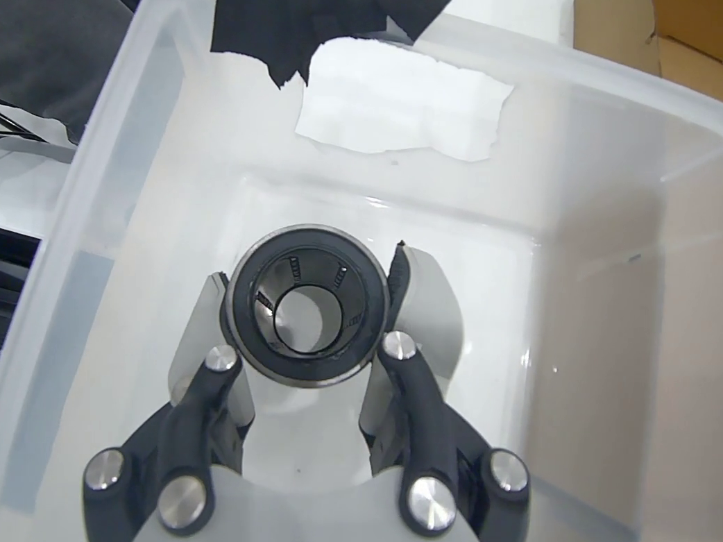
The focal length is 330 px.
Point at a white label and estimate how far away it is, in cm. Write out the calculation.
Pixel: (398, 102)
Edges: (309, 80), (496, 131)
Size in the image = √((496 - 309)² + (131 - 80)²) = 194 px
Real size ≈ 7.1 cm
Depth = focal length × real size / size in the image = 330 × 7.1 / 194 = 12.1 cm
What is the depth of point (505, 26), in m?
0.214
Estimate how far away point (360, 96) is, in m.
0.119
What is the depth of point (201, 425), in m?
0.072
